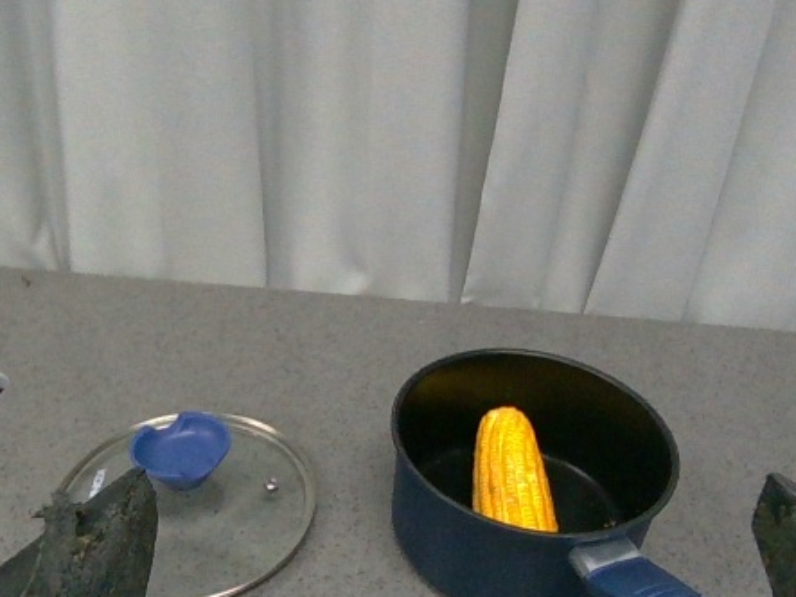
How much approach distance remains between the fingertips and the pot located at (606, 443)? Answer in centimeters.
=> 31.5 cm
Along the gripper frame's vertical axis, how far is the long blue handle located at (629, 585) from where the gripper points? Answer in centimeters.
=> 19.4 cm down
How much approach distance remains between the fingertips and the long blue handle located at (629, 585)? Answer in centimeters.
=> 16.2 cm
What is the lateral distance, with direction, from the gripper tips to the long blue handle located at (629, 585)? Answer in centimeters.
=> 10.7 cm to the right
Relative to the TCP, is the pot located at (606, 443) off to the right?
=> yep
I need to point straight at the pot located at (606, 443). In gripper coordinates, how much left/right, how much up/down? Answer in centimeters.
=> 14.2 cm to the right and 22.3 cm down
